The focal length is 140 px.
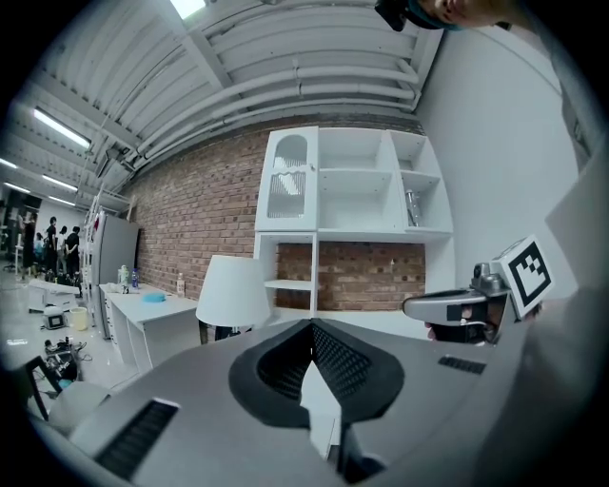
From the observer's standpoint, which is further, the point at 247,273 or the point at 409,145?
the point at 409,145

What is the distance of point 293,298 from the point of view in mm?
897

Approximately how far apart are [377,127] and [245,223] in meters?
1.368

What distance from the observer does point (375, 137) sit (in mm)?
694

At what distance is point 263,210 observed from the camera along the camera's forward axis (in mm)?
661

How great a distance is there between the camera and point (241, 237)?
1006 millimetres

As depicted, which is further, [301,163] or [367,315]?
[367,315]

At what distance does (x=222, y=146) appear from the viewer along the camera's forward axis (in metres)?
1.194

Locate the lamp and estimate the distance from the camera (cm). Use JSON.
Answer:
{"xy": [232, 293], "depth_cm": 31.6}

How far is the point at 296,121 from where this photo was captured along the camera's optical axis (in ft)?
3.605

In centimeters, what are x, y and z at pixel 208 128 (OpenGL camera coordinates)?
(-105.1, 125.9, -111.3)

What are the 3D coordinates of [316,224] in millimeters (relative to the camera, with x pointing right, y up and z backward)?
(43, 93, -615)

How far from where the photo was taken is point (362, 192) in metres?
0.831

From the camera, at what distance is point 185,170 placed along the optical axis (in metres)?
1.244

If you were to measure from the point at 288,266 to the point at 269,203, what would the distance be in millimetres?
435

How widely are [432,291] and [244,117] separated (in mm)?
2084

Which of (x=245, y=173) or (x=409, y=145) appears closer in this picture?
(x=409, y=145)

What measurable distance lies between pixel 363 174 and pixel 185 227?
1520 mm
